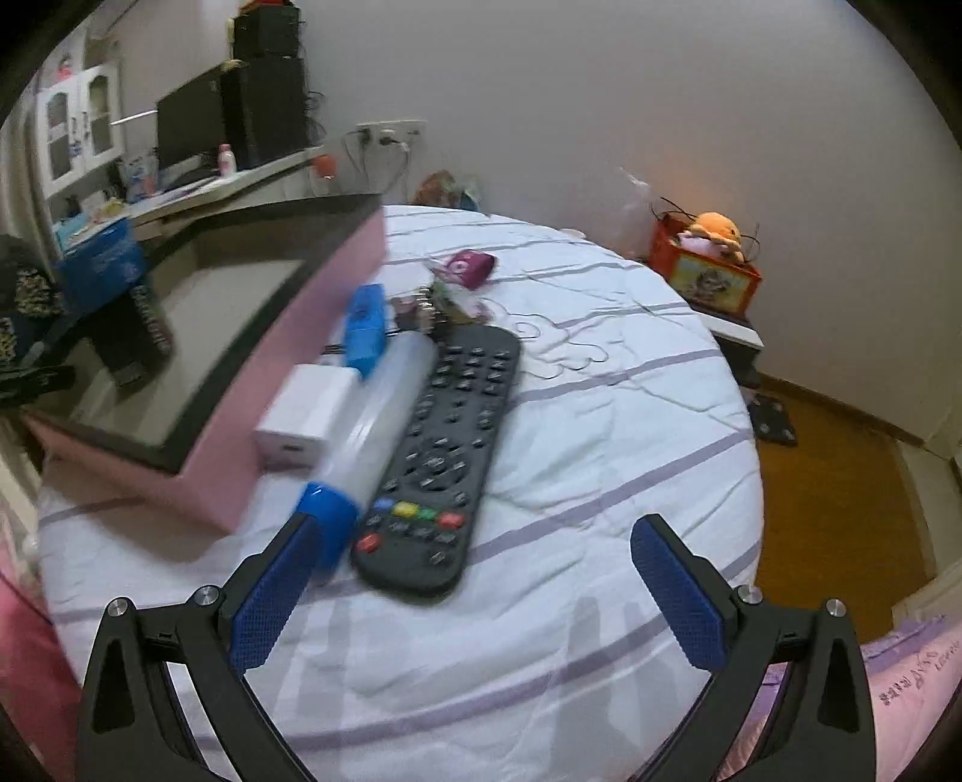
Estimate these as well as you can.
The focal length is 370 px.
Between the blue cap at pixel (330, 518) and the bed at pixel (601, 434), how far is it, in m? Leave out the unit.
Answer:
0.131
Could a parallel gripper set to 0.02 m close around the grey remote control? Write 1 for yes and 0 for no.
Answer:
0
